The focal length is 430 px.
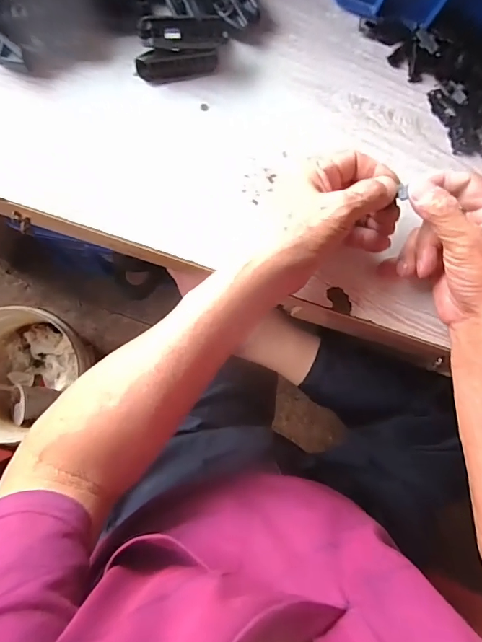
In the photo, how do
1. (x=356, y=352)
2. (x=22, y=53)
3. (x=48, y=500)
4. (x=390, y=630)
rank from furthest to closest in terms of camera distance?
(x=356, y=352), (x=22, y=53), (x=48, y=500), (x=390, y=630)

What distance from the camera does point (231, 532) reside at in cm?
32.7

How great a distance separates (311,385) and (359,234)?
0.301 m

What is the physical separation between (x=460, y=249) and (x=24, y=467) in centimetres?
34.4

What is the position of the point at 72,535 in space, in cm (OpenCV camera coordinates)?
(-10.5, 13.4, 26.6)

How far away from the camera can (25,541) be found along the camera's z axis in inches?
9.56

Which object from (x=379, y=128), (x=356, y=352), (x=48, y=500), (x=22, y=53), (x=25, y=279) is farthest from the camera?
(x=25, y=279)

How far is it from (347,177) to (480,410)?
0.665 feet

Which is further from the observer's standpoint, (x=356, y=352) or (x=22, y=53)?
(x=356, y=352)

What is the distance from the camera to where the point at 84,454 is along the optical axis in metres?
0.299

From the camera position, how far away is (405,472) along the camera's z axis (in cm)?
54.9

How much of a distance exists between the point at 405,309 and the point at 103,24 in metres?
0.356

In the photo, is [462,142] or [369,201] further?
[462,142]

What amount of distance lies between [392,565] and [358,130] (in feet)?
1.202

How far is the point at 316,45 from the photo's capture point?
402 millimetres

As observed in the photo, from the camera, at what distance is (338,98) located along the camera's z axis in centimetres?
40.1

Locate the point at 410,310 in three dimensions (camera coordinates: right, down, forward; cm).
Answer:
(15.3, -0.9, 38.4)

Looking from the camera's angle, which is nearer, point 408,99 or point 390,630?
point 390,630

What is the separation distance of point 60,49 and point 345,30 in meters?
0.259

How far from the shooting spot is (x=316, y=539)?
0.314 m

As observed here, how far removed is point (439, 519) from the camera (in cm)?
51.7

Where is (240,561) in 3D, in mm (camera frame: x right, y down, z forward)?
(0, 168, 298)

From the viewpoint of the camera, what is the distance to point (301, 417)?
611 millimetres
